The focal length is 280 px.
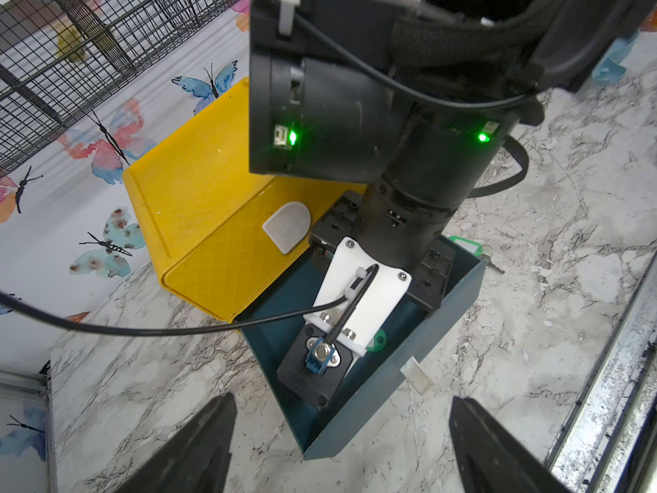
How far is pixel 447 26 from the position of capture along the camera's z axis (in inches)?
3.31

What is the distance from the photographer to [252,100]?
8.8cm

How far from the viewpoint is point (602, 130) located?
1.229ft

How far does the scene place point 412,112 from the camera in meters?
0.108

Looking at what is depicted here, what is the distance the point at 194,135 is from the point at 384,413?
338 mm

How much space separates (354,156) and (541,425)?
293 millimetres

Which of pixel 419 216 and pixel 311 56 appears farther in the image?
pixel 419 216

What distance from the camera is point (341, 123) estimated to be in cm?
9.5

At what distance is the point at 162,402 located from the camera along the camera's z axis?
401 millimetres

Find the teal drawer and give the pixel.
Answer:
[445, 323]

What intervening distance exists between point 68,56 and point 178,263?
0.478 meters

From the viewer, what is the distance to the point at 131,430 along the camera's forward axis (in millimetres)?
395

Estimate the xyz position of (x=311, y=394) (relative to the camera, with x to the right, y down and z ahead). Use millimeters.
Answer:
(-8, 69, 136)

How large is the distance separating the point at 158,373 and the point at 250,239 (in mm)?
352

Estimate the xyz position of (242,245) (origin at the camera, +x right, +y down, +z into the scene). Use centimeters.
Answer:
(-6.4, 0.0, 21.1)

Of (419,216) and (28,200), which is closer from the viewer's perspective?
(419,216)

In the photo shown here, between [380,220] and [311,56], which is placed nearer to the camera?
[311,56]

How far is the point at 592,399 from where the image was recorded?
23.9 cm
